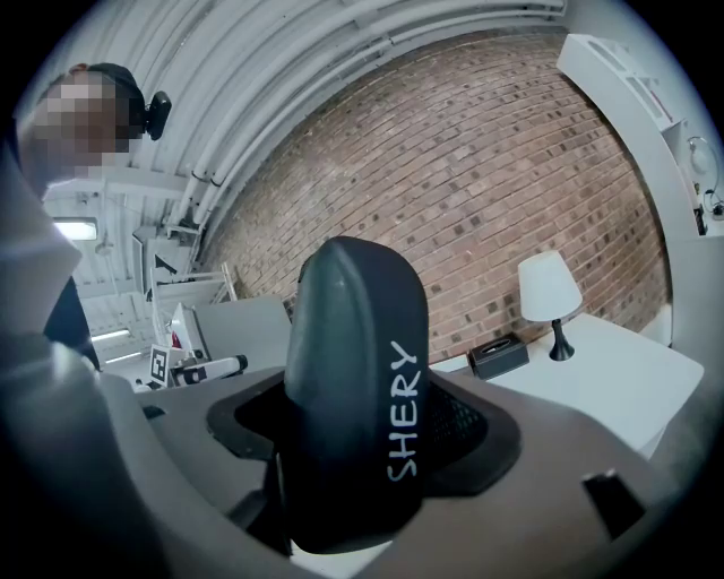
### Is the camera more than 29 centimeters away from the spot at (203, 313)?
yes

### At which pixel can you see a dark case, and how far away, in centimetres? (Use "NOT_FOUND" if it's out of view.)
(352, 340), 6.7 centimeters

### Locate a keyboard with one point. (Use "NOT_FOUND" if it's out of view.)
NOT_FOUND

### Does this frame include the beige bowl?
no

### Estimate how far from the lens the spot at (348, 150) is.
80.4 centimeters

